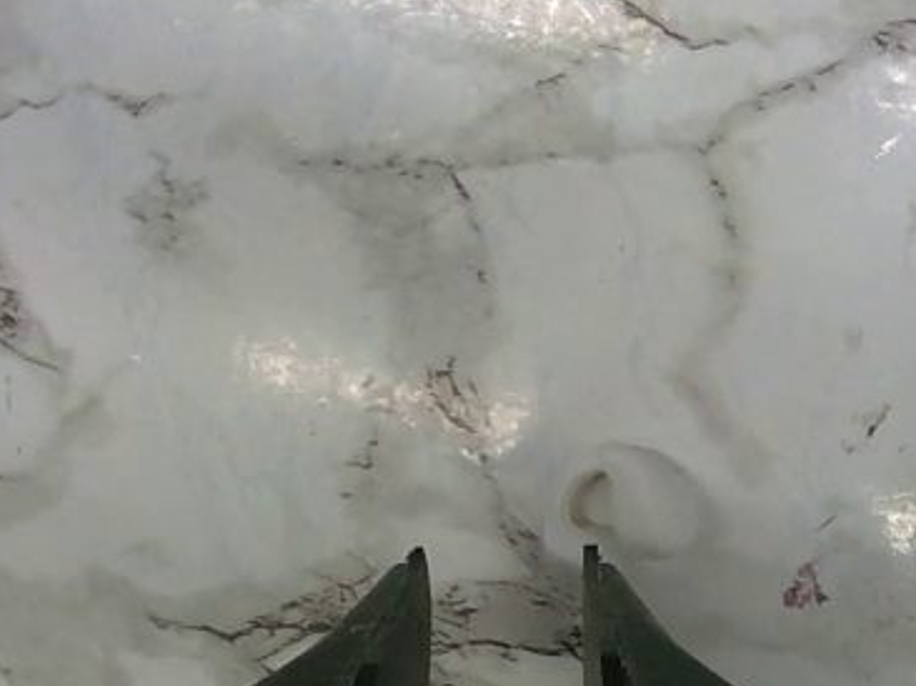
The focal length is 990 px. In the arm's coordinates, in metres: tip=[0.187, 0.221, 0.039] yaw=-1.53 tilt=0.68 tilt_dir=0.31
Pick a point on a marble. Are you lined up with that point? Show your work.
Marble: at (819, 231)
Going straight down, the gripper lands at: (543, 538)
Error right in the image ≈ 0.045 m
Error up in the image ≈ 0.052 m
Image right, in the arm's axes = (cos(yaw), sin(yaw)) = (cos(-1.53), sin(-1.53)) = (0.041, -0.999)
Image up, in the arm's axes = (-sin(yaw), cos(yaw)) = (0.999, 0.041)
Move = error right · image right + error up · image up = 0.045 · (0.041, -0.999) + 0.052 · (0.999, 0.041) = (0.054, -0.043) m
New position = tip + move = (0.187, 0.221) + (0.054, -0.043) = (0.241, 0.178) m
Length of the move = √(0.054² + (-0.043)²) = 0.069 m
Lined up (within 0.02 m)? 0.069 ≥ 0.02, so no
